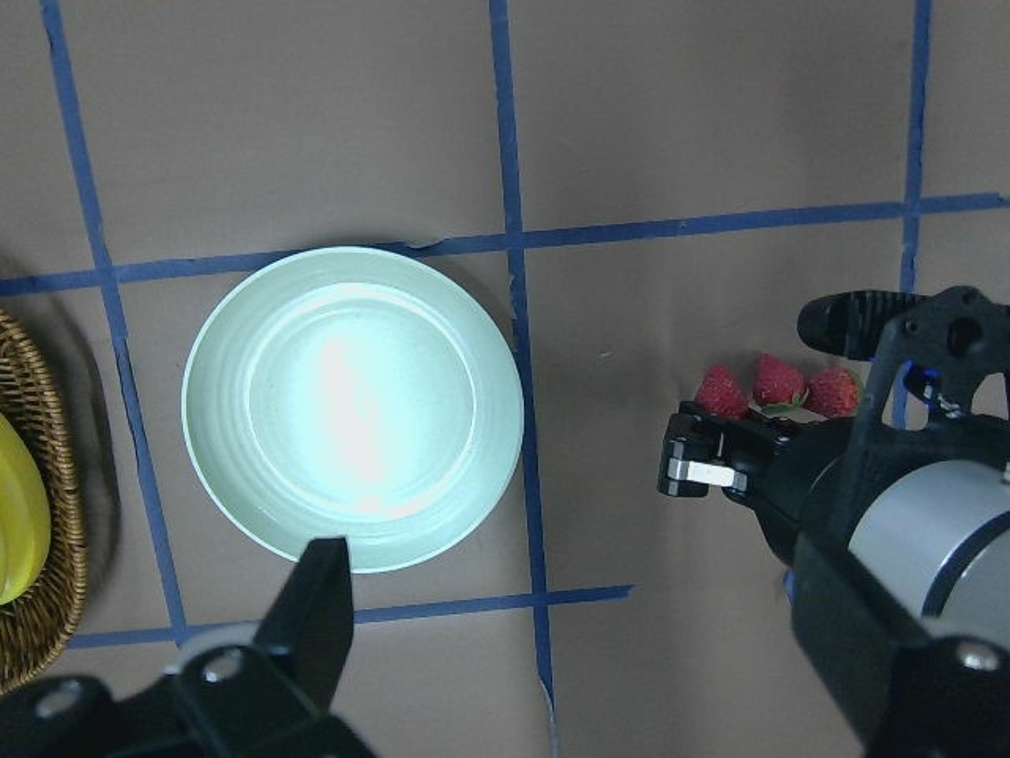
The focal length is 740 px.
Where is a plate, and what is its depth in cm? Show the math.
Position in the image: (352, 395)
Edge pixels: (182, 409), (521, 409)
Size in pixels = 521 − 182 = 339 px
Actual size ≈ 19.7 cm
Depth = focal length × actual size ÷ size in pixels = 740 × 19.7 ÷ 339 = 43.0 cm
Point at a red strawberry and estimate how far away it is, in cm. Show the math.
Position in the image: (720, 395)
Edge pixels: (702, 382), (747, 404)
Size in pixels = √((747 − 702)² + (404 − 382)²) = 50 px
Actual size ≈ 3.0 cm
Depth = focal length × actual size ÷ size in pixels = 740 × 3.0 ÷ 50 = 44.4 cm
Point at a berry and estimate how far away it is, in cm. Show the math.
Position in the image: (780, 386)
Edge pixels: (756, 380), (804, 380)
Size in pixels = 804 − 756 = 48 px
Actual size ≈ 2.7 cm
Depth = focal length × actual size ÷ size in pixels = 740 × 2.7 ÷ 48 = 41.6 cm
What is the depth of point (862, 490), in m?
0.257
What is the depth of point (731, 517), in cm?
48.5
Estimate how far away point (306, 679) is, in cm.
11.5
